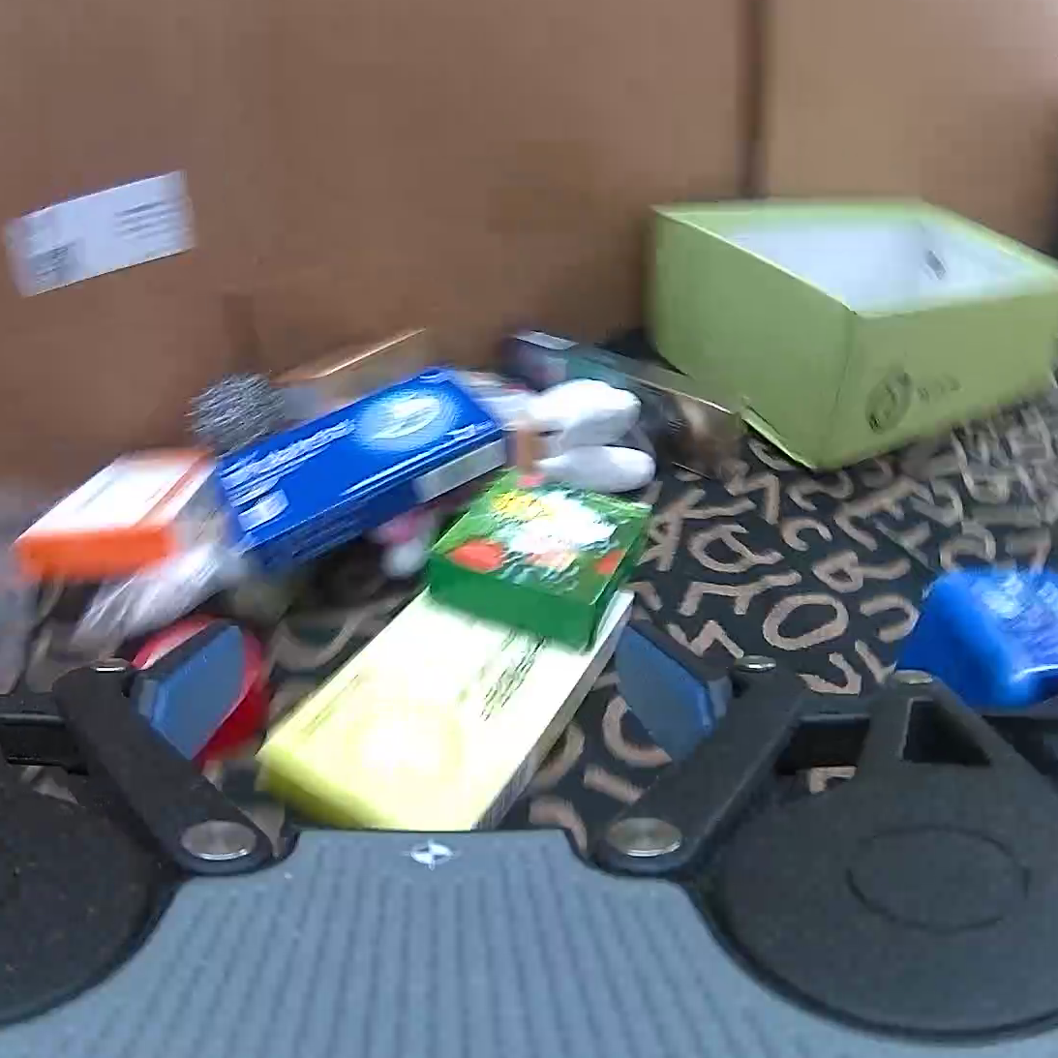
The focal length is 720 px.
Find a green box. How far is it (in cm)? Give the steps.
Pixel: (538, 558)
Opposite edges: (452, 525), (623, 582)
Span in pixels = sqrt((623 - 452)^2 + (582 - 525)^2) = 180 px
Real span: about 6.1 cm
Distance from the camera = focal length * real span / span in pixels = 720 * 6.1 / 180 = 24.4 cm
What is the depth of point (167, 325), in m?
0.34
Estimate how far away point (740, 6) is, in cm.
35.6
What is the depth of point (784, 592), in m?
0.26
